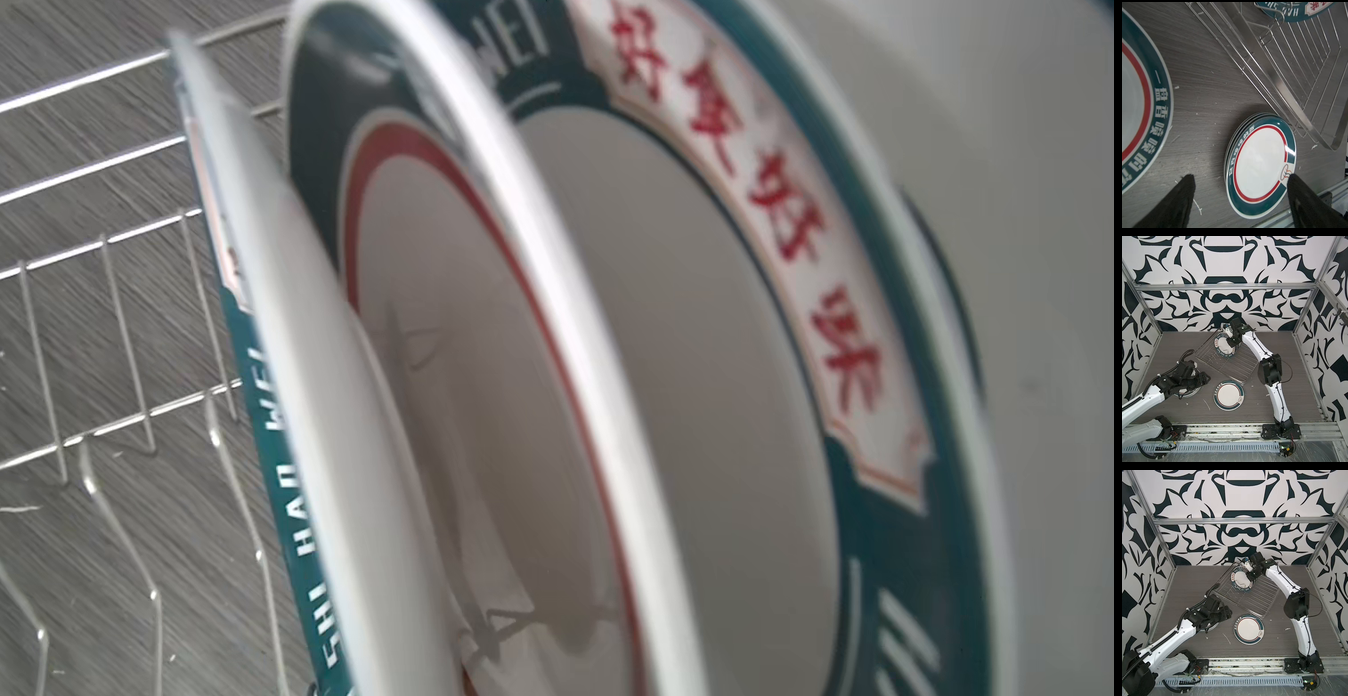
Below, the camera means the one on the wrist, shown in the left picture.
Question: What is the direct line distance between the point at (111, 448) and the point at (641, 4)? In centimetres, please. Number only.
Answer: 24

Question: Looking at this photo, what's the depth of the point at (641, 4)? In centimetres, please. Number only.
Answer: 7

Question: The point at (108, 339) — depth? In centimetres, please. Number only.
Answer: 21

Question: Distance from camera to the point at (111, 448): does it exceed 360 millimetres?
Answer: No.

